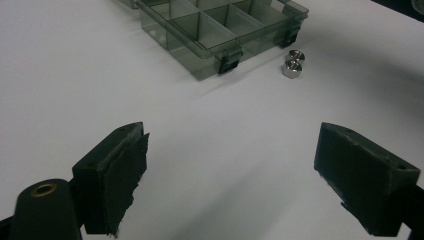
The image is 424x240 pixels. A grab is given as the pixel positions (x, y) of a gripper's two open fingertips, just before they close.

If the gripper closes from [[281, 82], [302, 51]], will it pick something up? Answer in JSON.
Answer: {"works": true}

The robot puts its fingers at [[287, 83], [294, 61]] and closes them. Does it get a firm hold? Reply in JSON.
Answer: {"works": false, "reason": "finger_hits_object"}

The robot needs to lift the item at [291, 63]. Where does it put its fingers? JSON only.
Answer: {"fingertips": [[277, 62], [306, 75]]}

